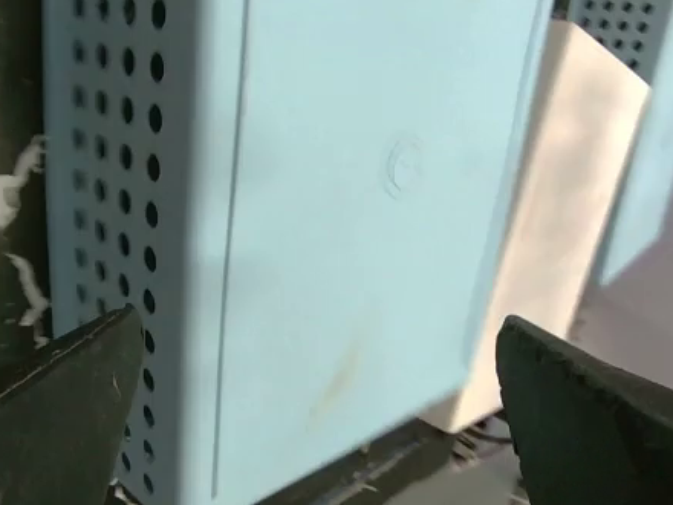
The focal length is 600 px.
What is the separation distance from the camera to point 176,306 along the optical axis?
18.0 cm

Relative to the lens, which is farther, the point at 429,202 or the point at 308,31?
the point at 429,202

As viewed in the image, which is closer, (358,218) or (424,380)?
(358,218)

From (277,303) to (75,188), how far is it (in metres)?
0.08

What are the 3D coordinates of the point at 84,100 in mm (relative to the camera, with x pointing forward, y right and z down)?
(190, -81, -49)

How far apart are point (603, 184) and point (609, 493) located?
430 mm

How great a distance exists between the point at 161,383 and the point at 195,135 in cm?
8.2

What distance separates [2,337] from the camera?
8.92 inches

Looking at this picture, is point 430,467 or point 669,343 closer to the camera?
point 430,467

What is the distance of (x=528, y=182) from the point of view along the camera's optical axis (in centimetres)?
36.3

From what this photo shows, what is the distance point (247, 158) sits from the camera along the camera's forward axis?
0.581 ft

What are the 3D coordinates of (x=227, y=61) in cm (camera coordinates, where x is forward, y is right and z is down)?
(16.1, -3.0, -5.2)

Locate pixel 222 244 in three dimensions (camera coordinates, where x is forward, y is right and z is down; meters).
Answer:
(0.180, -0.034, -0.003)

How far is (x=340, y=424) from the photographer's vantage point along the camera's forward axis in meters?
0.27

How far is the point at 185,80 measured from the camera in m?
0.16

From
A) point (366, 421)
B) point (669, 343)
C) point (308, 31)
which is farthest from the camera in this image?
point (669, 343)

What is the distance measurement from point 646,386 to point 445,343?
0.748ft

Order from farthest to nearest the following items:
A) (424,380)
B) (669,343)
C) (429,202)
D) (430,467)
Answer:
(669,343) > (430,467) > (424,380) > (429,202)

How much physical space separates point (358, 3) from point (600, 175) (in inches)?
13.09

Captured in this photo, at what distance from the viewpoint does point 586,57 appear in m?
0.37

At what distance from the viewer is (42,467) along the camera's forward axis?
96 mm

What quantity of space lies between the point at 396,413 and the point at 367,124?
0.16 metres

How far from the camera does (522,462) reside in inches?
4.99
